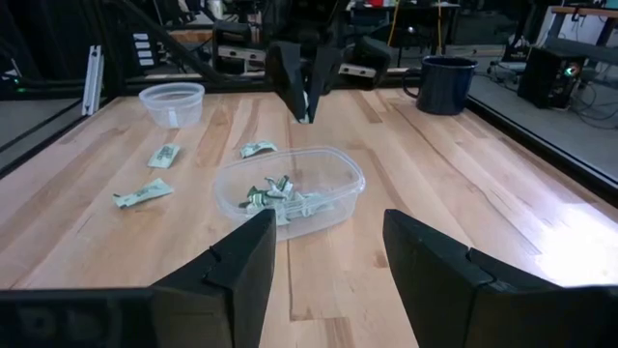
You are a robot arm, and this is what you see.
[INFO] the bin at 291,188 forward offset from the gripper tips along the approach axis (mm): 214
[INFO] the bin at 291,188 left/right of gripper: left
